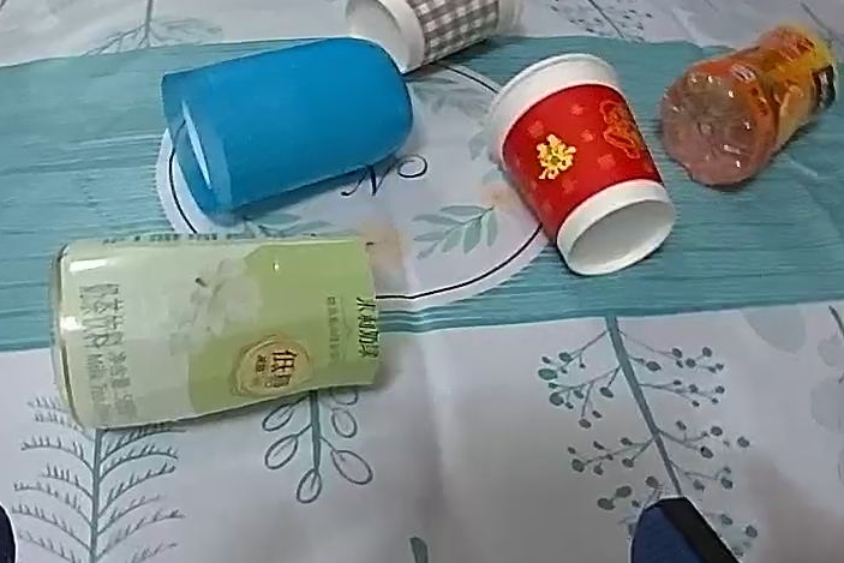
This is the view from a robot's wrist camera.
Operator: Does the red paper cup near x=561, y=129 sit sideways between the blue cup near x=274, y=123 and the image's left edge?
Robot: no
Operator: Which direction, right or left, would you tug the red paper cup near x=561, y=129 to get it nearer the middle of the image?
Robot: left
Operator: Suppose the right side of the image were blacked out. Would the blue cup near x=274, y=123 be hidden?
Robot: no
